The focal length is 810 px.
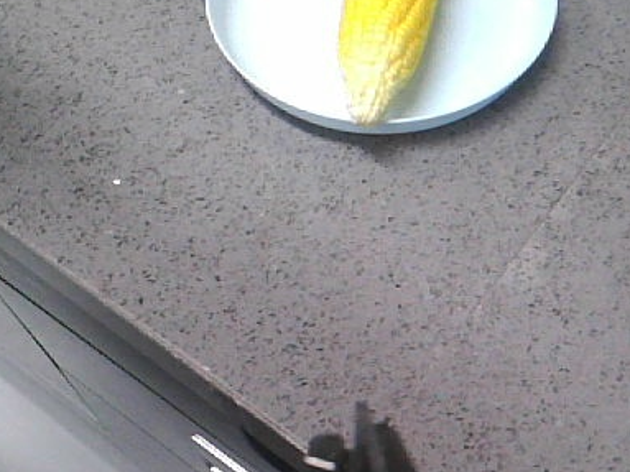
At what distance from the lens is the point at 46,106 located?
425 millimetres

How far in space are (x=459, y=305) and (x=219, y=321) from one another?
106mm

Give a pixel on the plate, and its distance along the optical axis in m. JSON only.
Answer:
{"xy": [275, 2], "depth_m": 0.455}

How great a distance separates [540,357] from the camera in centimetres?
33.8

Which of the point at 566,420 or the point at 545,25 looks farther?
the point at 545,25

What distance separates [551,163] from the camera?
1.290ft

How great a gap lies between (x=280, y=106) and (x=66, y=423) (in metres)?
0.947

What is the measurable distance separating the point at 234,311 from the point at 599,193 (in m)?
0.181

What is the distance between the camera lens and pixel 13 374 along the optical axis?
4.145ft

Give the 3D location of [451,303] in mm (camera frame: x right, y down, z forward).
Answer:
(60, 30, 354)

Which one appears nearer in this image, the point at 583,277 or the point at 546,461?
the point at 546,461

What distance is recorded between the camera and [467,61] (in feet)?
1.401

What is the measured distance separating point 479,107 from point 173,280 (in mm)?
168

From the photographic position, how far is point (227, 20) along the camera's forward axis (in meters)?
0.440

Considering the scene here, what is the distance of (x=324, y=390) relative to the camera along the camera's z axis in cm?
33.4

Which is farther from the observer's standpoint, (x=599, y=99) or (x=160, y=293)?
(x=599, y=99)

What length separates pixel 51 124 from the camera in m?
0.419

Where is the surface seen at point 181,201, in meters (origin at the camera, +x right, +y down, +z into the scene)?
(-0.063, -0.016, 0.389)
